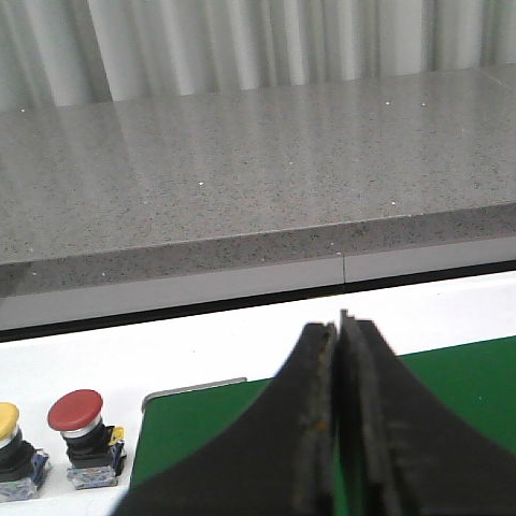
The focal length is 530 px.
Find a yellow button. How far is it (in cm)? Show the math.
Pixel: (3, 413)
Edge pixels: (4, 402), (4, 438)
Span in pixels = 438 - 402 = 36 px
True span: about 2.9 cm
Depth = focal length * true span / span in pixels = 530 * 2.9 / 36 = 42.7 cm
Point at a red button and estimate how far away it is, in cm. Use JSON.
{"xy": [74, 411], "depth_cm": 39.5}
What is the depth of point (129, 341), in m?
0.571
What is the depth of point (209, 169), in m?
0.735
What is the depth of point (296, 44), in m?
1.075
